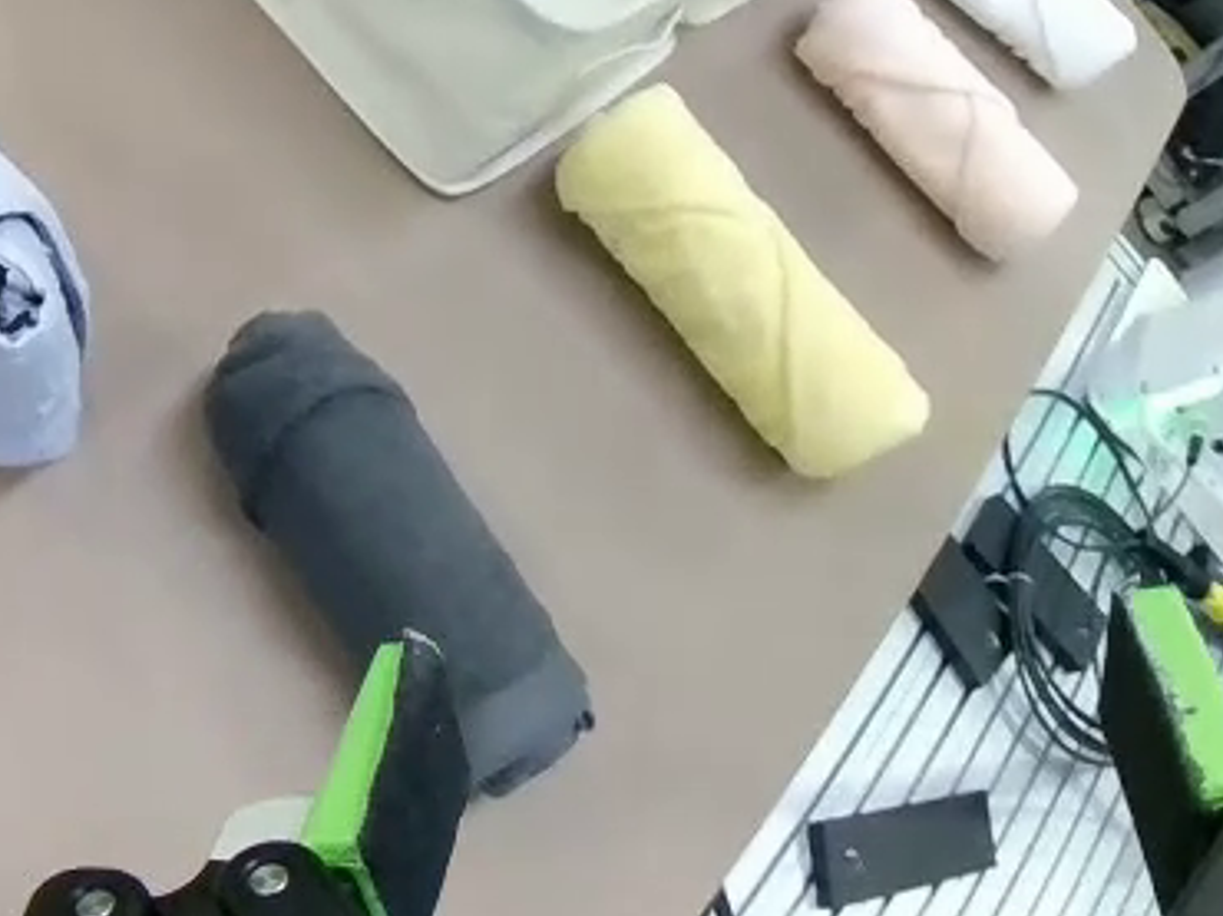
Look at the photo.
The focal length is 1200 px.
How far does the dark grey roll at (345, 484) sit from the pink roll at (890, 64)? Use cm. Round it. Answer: 46
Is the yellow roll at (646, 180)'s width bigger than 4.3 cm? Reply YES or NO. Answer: YES.
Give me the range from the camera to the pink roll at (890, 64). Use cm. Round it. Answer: 74
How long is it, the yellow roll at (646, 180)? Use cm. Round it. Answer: 22
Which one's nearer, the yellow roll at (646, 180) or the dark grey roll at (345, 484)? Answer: dark grey roll
